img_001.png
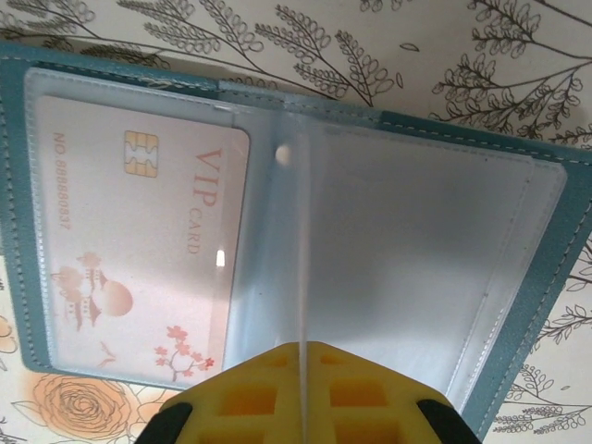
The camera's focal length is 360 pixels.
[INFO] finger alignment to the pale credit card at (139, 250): left: 49 mm, up: 19 mm
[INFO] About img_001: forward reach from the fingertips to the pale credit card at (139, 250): 25 mm
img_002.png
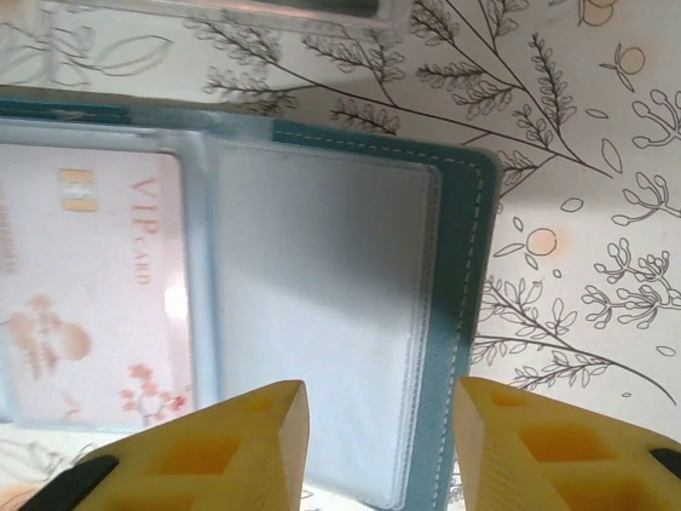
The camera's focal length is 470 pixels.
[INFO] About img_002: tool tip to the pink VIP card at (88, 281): 91 mm
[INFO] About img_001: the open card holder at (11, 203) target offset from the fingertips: left: 84 mm, up: 32 mm, forward: 27 mm
